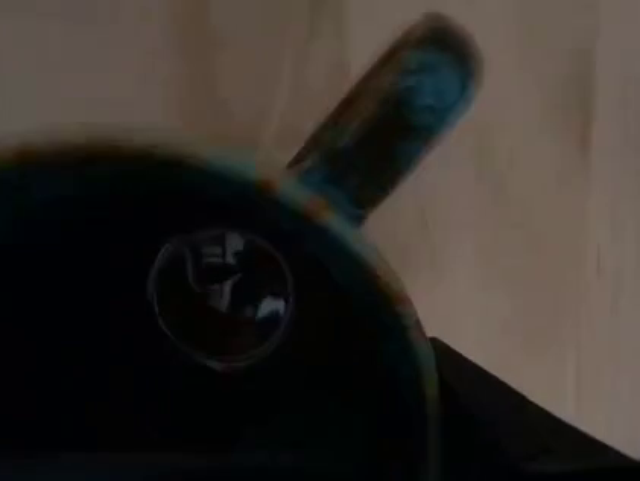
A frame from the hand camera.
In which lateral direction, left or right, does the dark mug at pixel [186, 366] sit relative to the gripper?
left
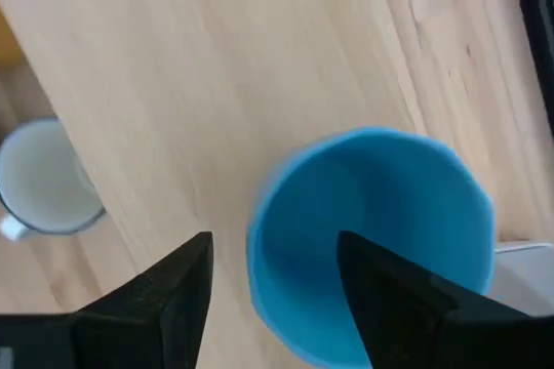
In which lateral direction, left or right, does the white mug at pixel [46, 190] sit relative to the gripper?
left
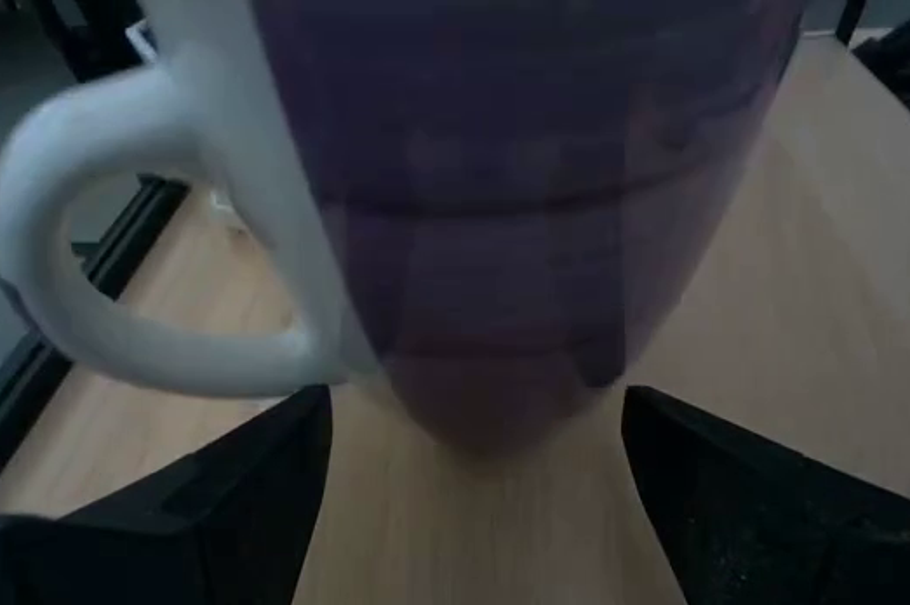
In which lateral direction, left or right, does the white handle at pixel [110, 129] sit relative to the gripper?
left
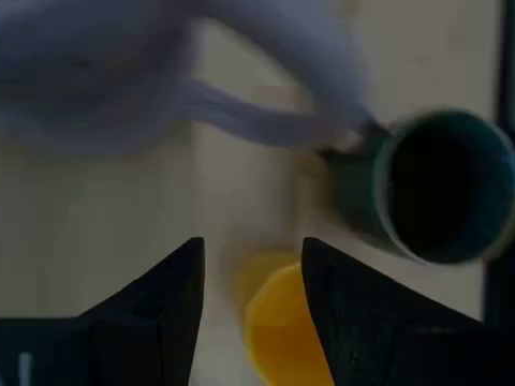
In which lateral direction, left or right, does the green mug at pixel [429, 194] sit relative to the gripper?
right
